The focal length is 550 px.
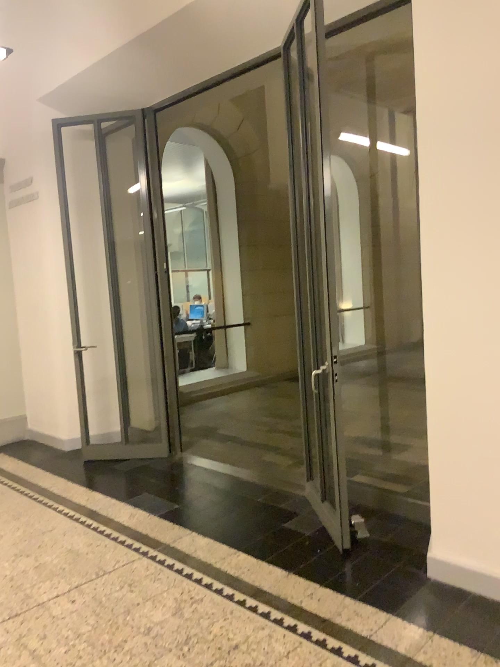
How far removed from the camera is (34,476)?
15.1 feet

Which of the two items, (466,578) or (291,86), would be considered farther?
(291,86)

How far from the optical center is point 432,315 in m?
2.67

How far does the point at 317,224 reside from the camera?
298cm

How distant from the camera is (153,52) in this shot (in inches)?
168

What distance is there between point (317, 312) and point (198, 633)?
5.48ft

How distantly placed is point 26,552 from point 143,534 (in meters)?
0.69

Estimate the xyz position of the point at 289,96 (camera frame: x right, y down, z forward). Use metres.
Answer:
(0.27, -1.53, 3.69)

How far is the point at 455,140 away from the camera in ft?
8.27

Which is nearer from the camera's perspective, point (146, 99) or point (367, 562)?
point (367, 562)

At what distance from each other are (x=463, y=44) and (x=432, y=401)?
5.38 ft

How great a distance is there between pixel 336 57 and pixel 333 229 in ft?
5.68

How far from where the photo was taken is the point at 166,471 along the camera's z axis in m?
4.57

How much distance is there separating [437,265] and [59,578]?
254 cm

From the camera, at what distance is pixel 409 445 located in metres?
4.79

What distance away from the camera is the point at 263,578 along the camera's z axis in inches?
112

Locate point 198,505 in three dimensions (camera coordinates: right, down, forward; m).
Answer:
(-0.35, 1.25, 3.85)

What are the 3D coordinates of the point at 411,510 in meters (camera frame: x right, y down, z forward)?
(1.03, 1.17, 3.51)

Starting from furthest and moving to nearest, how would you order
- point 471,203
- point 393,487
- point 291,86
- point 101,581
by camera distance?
point 393,487
point 291,86
point 101,581
point 471,203

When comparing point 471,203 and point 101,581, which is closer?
point 471,203

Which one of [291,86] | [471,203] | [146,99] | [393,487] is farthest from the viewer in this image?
[146,99]

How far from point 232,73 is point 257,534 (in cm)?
327

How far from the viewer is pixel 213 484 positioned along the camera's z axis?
13.8 ft
